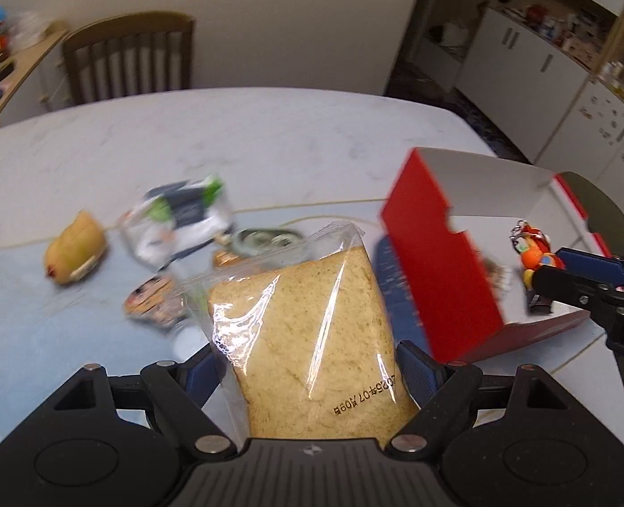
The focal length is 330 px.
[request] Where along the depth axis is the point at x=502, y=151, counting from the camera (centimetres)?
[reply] about 210 cm
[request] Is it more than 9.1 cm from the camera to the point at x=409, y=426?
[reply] nope
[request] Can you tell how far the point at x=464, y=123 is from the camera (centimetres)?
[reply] about 64 cm
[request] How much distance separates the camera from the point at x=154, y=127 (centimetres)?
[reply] about 44 cm
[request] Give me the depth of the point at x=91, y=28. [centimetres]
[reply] about 69 cm
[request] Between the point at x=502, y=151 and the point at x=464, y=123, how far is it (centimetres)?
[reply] about 187 cm
